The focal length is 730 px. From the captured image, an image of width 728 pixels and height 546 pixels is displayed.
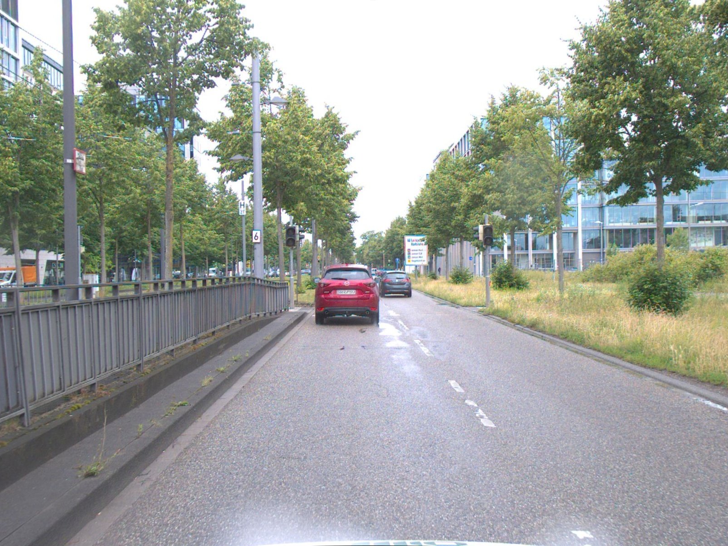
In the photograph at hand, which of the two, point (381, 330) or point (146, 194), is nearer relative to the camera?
point (381, 330)

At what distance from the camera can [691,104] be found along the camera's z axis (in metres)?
19.9

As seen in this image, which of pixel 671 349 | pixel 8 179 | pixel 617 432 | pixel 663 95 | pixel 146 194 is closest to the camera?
pixel 617 432

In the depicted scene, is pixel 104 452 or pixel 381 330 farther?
pixel 381 330

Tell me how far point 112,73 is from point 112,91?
101 cm

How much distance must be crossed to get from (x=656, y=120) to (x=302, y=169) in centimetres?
1356

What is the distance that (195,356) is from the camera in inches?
397

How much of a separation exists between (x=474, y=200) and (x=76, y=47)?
35.2 metres

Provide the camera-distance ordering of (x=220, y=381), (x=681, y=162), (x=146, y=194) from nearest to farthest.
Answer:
1. (x=220, y=381)
2. (x=681, y=162)
3. (x=146, y=194)

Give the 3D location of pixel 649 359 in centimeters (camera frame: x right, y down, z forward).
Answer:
(457, 133, 1174)

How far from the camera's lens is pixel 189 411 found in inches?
284

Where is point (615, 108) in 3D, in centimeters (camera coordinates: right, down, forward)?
(687, -427, 1994)

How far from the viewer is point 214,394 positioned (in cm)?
849

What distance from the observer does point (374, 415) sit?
25.7ft

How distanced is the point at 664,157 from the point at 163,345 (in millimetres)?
17746

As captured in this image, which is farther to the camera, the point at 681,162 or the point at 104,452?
the point at 681,162

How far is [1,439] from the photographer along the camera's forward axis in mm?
4899

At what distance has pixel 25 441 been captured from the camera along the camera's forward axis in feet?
16.6

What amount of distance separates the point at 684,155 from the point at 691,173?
99.8 inches

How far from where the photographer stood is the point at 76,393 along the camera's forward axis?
650 cm

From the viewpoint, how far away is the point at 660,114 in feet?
69.9

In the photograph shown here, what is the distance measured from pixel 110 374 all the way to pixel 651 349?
8937 millimetres

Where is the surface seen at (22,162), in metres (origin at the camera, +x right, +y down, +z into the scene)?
(-14.62, -4.50, 31.58)
